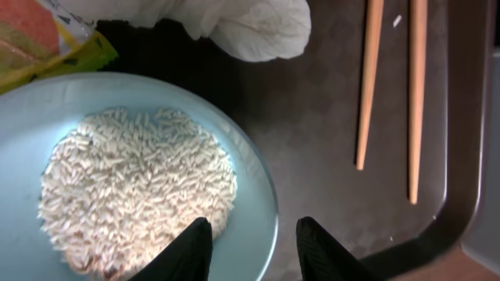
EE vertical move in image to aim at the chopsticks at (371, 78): up
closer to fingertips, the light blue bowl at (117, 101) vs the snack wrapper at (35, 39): light blue bowl
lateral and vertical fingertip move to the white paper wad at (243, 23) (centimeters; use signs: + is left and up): [+0.2, +7.0]
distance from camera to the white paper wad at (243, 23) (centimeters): 10.0
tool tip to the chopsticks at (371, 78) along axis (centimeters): 7.3
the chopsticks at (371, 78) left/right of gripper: right
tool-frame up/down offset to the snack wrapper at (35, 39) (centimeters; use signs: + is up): +6.4
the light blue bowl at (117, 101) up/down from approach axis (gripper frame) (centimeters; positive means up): +3.8
